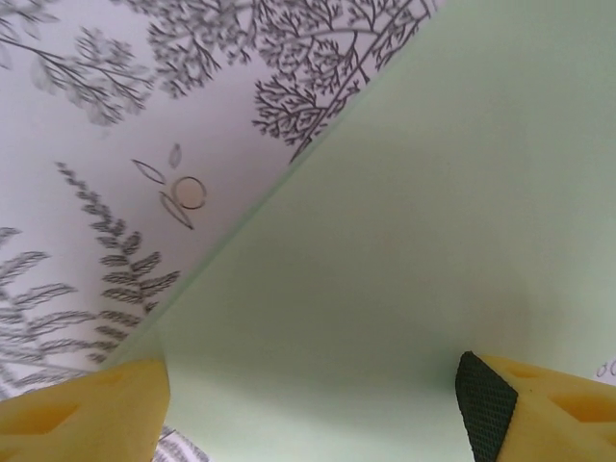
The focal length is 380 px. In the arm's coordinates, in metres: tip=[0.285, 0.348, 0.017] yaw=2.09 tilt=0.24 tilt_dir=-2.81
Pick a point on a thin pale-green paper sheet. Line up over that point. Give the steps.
Thin pale-green paper sheet: pixel (444, 226)
Going straight down, the gripper lands at: (314, 367)
Gap right in the image ≈ 0.031 m
Gap up in the image ≈ 0.036 m
Image right, in the arm's axes = (cos(yaw), sin(yaw)) = (cos(2.09), sin(2.09)) = (-0.496, 0.868)
Image up, in the arm's axes = (-sin(yaw), cos(yaw)) = (-0.868, -0.496)
Move = gap right × image right + gap up × image up = 0.031 × (-0.496, 0.868) + 0.036 × (-0.868, -0.496) = (-0.047, 0.009) m
Goal = tip + move = (0.285, 0.348) + (-0.047, 0.009) = (0.238, 0.357) m
Distance to move = √((-0.047)² + 0.009²) = 0.048 m
Lined up before the move (within 0.02 m)? 0.048 ≥ 0.02, so no
